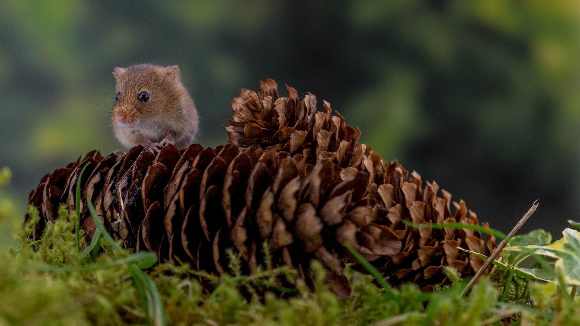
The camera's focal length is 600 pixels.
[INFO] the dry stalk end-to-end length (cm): 5
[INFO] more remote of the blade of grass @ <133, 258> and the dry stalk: dry stalk
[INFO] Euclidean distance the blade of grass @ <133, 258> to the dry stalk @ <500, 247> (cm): 15
